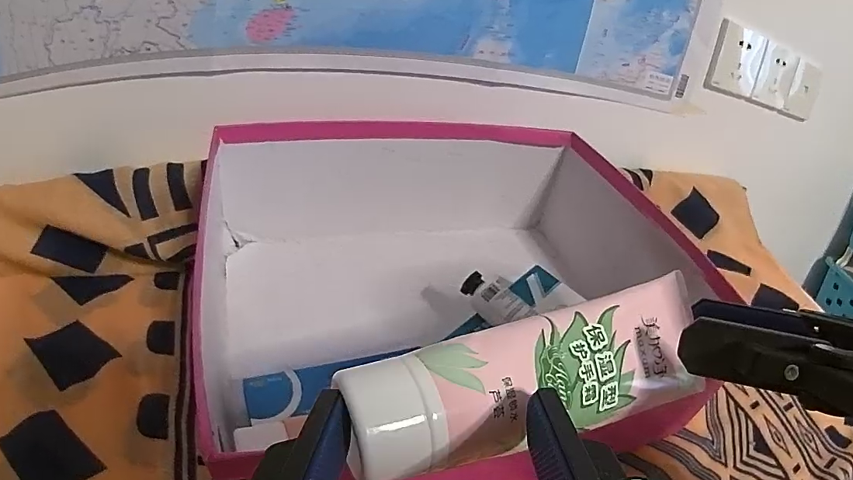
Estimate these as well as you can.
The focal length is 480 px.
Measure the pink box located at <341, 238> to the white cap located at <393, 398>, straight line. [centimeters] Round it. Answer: ~28 centimeters.
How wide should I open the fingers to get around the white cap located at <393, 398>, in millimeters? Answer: ~23 millimeters.
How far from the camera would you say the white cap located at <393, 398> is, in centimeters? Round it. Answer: ~11 centimeters.
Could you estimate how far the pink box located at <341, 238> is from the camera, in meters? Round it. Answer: ~0.38 meters.
